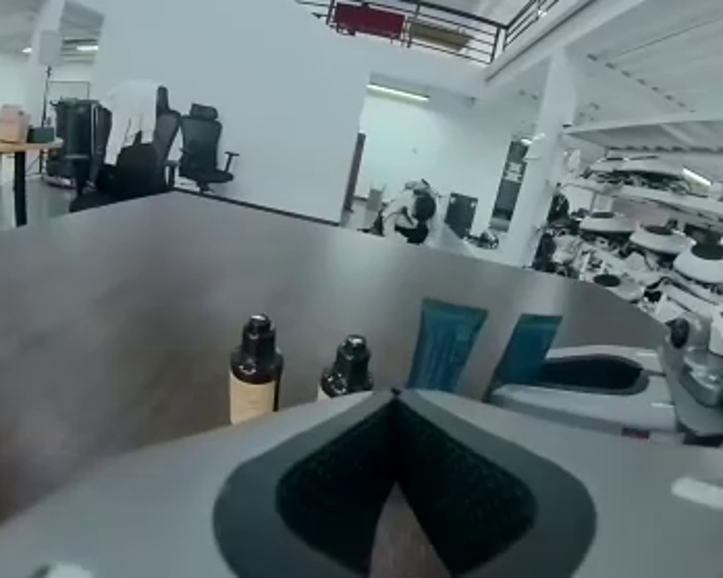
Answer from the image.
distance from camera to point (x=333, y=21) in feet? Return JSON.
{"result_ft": 13.1}
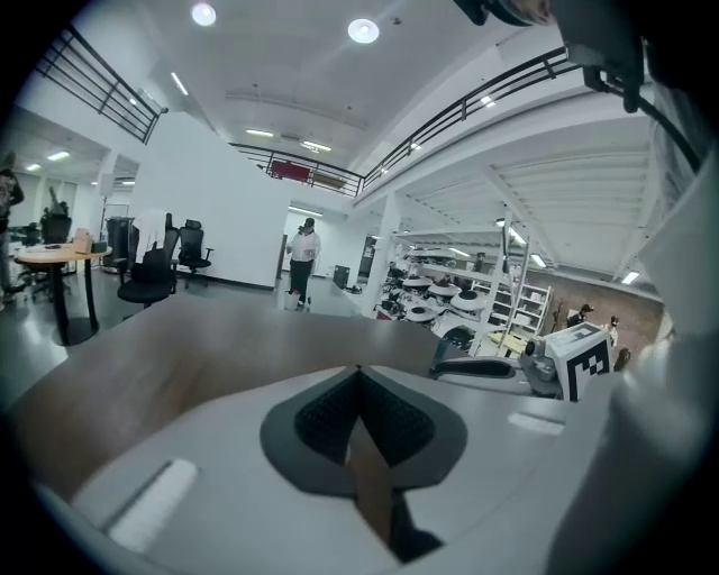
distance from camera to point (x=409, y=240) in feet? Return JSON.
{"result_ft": 9.6}
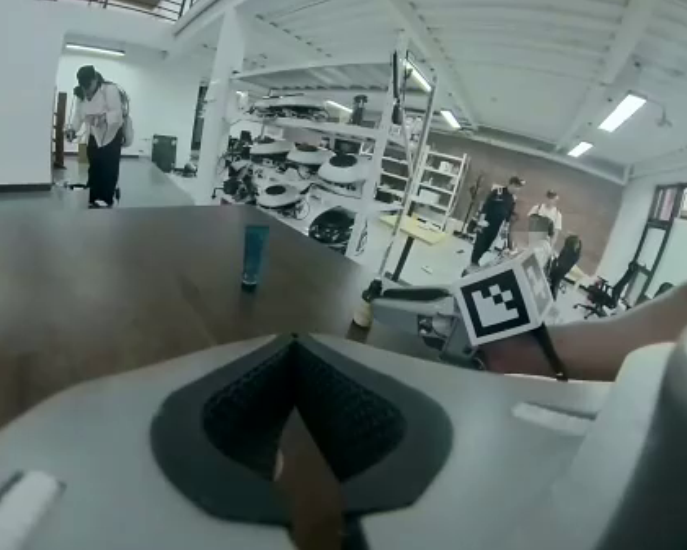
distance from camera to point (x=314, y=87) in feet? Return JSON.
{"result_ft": 6.3}
